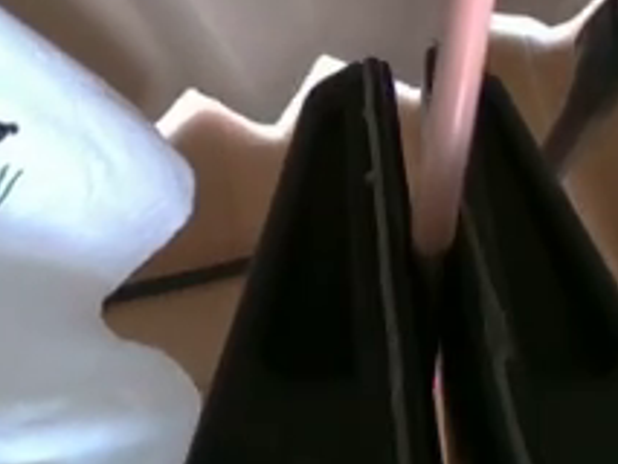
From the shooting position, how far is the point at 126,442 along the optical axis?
27.06 inches

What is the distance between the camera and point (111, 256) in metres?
0.811

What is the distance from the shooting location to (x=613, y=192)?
1173mm

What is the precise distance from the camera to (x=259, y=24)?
93.4cm

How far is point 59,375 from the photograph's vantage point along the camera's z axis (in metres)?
0.624

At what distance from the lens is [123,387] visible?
2.353 feet

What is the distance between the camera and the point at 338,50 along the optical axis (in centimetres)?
115.5

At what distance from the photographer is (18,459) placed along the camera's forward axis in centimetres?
51.3
